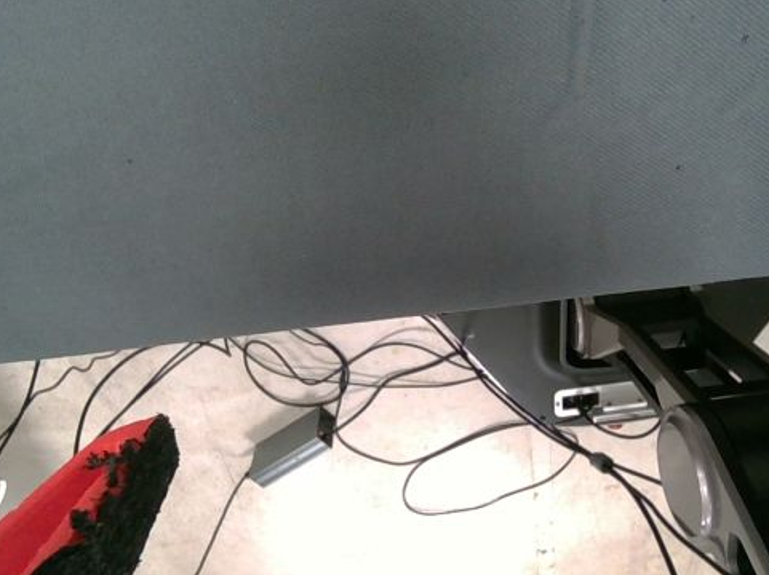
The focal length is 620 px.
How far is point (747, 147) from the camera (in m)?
0.183
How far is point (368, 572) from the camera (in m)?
1.742
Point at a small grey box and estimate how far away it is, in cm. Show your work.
Location: (306, 436)
Endpoints: (250, 474), (333, 420)
Size in the image = √((333 − 250)² + (474 − 420)²) = 99 px
True size ≈ 22.0 cm
Distance = focal length × true size ÷ size in the image = 620 × 22.0 ÷ 99 = 137.8 cm
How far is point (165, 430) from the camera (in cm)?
9.0
